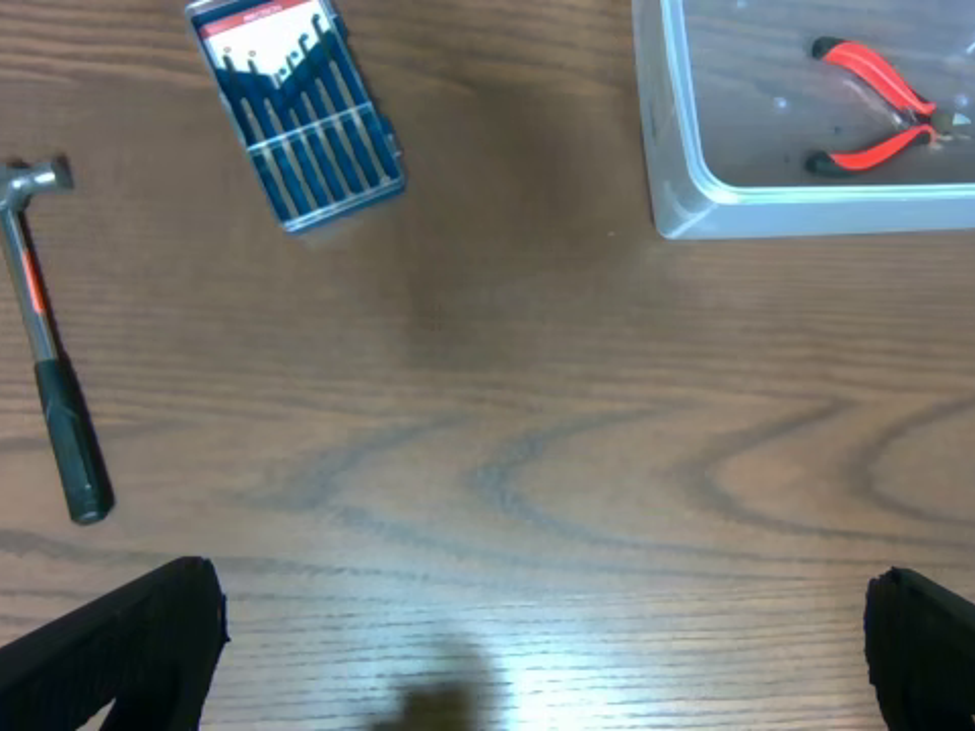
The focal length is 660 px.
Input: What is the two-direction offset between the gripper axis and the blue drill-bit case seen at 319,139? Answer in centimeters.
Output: 11.9 cm left, then 2.7 cm up.
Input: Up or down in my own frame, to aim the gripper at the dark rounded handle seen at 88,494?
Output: Down.
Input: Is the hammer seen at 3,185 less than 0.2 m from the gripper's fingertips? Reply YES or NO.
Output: NO.
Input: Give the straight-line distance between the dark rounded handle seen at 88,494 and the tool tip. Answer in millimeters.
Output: 312 mm.
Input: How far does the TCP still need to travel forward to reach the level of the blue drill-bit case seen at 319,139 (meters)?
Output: 0.291 m.
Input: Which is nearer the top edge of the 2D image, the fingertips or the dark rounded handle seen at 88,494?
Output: The dark rounded handle seen at 88,494.
